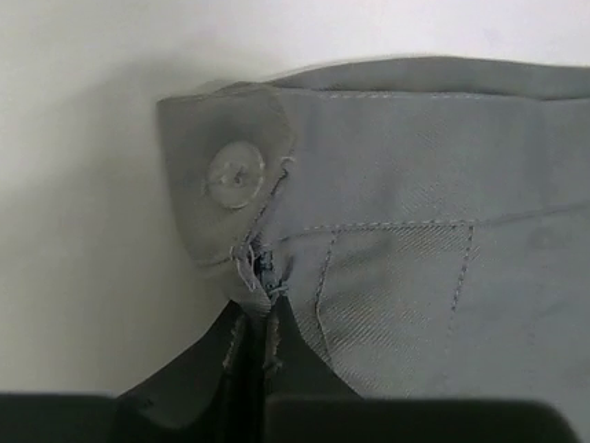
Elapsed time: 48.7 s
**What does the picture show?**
A dark gripper is at the edge of a grey piece of clothing with a button, lying on a white surface.

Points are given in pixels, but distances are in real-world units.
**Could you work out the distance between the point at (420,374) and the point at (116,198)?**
Approx. 113 mm

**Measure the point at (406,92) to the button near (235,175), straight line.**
Approx. 66 mm

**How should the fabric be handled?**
Grip firmly, pull gently.

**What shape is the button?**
The button is round.

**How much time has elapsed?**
48.7 s

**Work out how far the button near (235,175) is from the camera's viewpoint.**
Approx. 136 mm

